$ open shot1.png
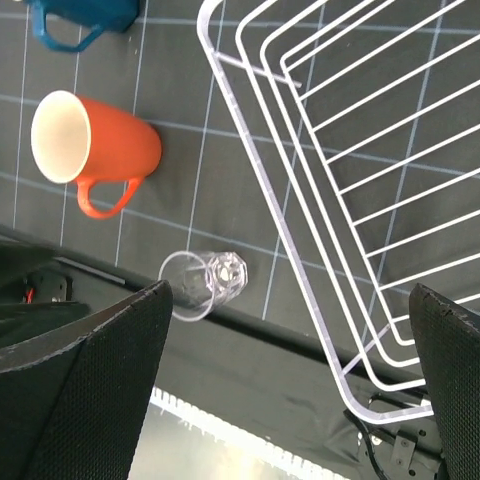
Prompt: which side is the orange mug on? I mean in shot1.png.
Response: Left.

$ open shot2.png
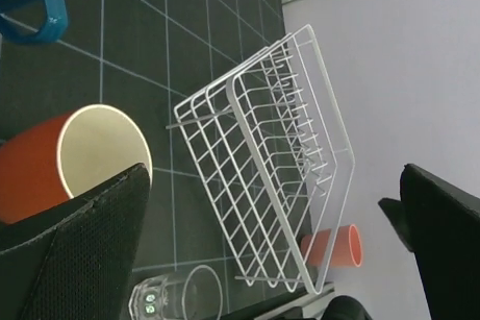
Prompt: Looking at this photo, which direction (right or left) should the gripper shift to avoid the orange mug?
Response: Right.

